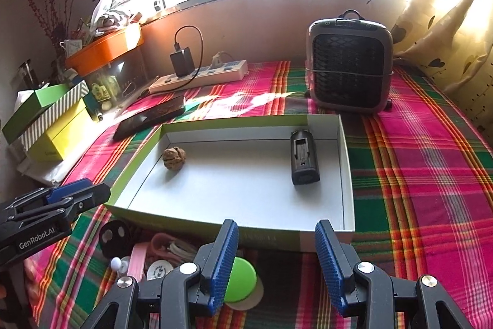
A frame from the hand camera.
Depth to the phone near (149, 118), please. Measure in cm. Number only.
35.9
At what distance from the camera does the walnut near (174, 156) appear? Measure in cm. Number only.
23.9
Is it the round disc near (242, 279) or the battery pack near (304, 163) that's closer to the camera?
round disc
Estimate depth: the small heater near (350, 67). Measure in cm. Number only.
25.0
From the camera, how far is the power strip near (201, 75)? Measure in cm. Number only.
44.8
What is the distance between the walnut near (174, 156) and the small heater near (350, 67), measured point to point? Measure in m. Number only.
0.243
